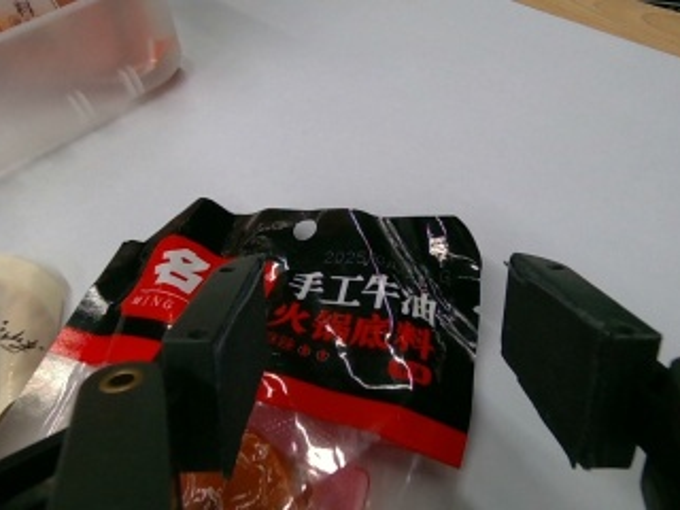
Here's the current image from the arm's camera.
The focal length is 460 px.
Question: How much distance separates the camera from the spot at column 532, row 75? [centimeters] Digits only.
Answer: 19.9

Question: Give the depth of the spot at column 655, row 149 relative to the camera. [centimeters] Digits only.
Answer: 16.3

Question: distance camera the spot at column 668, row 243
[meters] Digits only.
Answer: 0.140

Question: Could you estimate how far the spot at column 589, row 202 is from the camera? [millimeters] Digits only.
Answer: 153

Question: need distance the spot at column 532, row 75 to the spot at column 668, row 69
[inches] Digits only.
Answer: 2.1

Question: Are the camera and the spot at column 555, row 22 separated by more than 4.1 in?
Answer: yes

